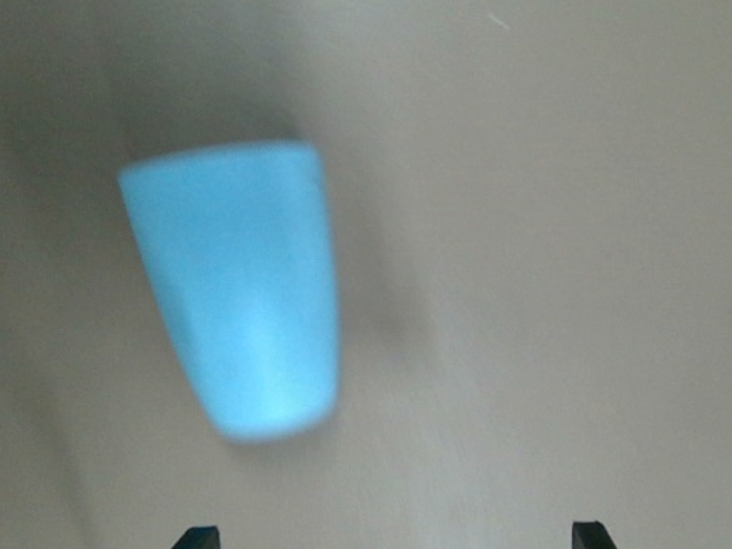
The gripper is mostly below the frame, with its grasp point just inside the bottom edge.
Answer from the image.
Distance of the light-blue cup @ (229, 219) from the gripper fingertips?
11.8 centimeters.

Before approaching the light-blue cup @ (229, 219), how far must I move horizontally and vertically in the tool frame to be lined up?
Left 6.0 centimeters / up 8.8 centimeters.

